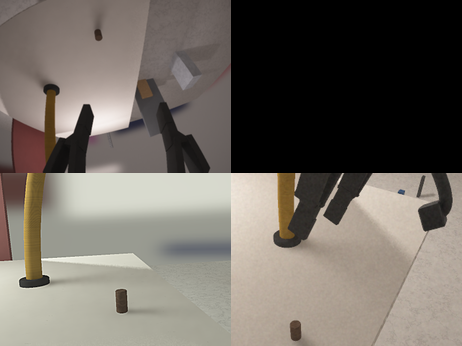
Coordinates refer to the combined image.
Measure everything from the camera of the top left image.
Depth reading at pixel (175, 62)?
1622 mm
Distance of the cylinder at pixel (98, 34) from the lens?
310 mm
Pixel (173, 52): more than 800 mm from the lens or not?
Yes
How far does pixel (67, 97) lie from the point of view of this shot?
620 mm
